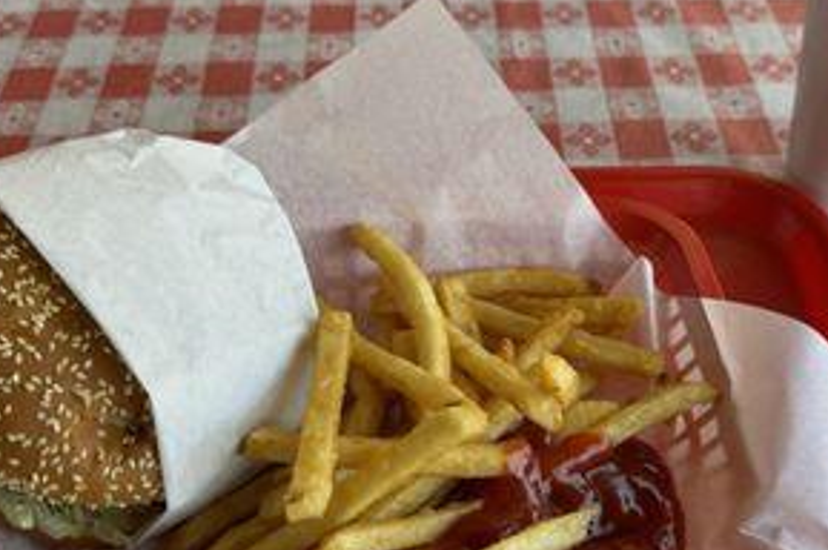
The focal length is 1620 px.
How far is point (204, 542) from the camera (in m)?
0.487
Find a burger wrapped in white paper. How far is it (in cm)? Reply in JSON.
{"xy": [104, 333], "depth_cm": 45.2}
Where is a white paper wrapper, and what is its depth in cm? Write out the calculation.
Position in the image: (176, 285)
Endpoints: (84, 138), (247, 471)
Apparent size = sqrt((247 - 84)^2 + (471 - 138)^2) = 371 px
Real size: about 10.7 cm
Depth = focal length * real size / apparent size = 1620 * 10.7 / 371 = 46.7 cm
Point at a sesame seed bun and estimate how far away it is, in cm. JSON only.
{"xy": [21, 365], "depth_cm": 44.1}
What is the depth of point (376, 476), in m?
0.448
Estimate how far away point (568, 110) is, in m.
0.647
